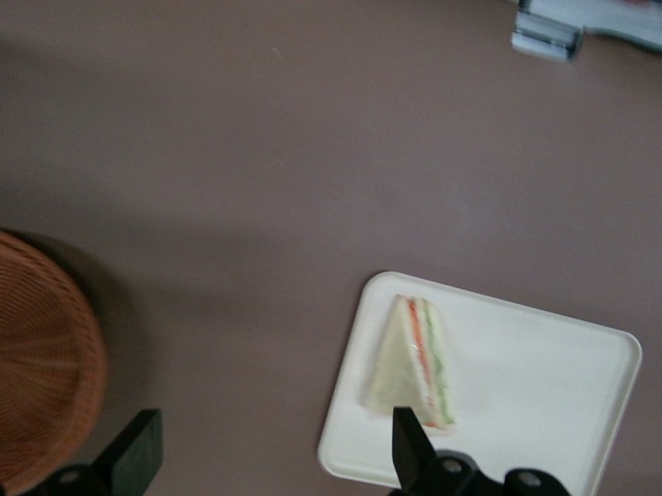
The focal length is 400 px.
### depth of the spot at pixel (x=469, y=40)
Around 45.8 cm.

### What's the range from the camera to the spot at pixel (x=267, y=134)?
Around 45.0 cm.

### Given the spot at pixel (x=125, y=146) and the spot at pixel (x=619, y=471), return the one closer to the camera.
The spot at pixel (x=125, y=146).

